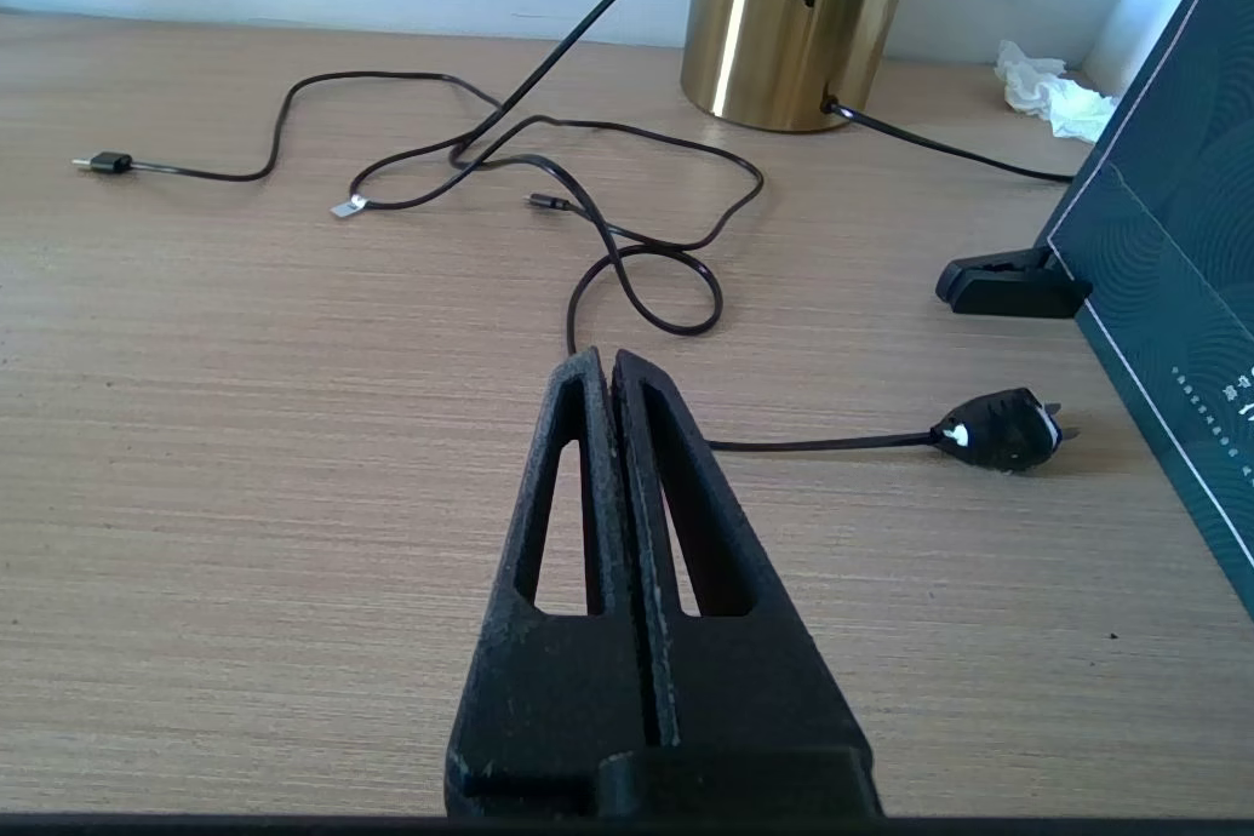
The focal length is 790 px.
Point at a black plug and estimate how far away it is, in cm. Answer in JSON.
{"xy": [1000, 431], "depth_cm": 30.6}
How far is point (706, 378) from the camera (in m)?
0.341
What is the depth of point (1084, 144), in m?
0.477
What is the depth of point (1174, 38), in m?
0.324
